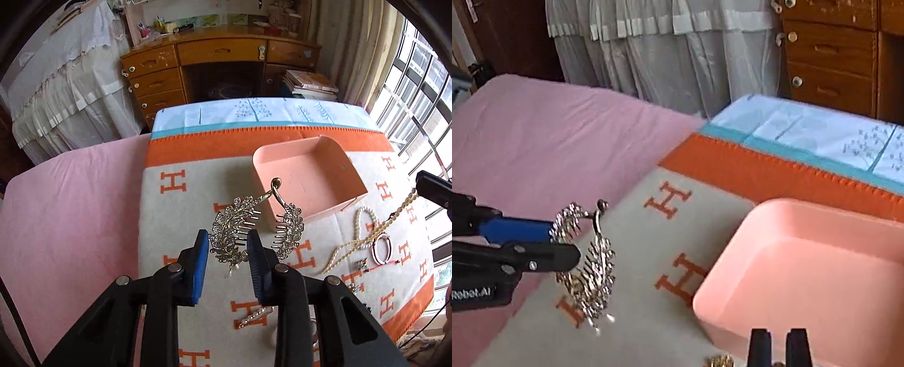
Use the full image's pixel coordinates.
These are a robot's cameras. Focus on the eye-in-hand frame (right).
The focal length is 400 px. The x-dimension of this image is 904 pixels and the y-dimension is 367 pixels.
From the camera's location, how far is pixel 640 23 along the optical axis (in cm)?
149.1

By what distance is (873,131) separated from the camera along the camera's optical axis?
17.02 inches

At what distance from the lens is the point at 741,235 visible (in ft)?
1.015

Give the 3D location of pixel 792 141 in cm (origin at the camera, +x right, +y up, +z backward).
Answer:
(13.5, 5.2, -45.4)

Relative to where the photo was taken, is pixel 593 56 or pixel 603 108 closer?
pixel 603 108

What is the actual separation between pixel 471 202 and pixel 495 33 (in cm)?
315.1

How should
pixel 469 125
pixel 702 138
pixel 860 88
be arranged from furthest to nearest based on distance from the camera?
1. pixel 469 125
2. pixel 860 88
3. pixel 702 138

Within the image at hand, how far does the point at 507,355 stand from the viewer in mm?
343

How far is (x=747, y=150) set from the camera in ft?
1.520

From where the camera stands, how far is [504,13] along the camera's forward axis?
2.771 m

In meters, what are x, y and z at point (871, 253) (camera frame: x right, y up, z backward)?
(0.159, -0.057, -0.293)

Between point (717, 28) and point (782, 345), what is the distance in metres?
1.187

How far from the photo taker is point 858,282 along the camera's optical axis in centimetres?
28.2

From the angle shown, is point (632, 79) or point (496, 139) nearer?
point (496, 139)

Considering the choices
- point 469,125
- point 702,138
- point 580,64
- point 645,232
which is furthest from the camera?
point 580,64

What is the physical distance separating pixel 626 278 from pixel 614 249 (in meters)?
0.047

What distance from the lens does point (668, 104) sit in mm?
1673

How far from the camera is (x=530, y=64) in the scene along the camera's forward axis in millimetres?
3074

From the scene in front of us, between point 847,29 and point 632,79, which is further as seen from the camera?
point 632,79

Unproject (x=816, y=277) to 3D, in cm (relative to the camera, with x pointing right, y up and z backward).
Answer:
(11.2, -7.6, -29.9)

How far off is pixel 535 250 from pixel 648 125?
645 mm

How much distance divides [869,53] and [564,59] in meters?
1.791
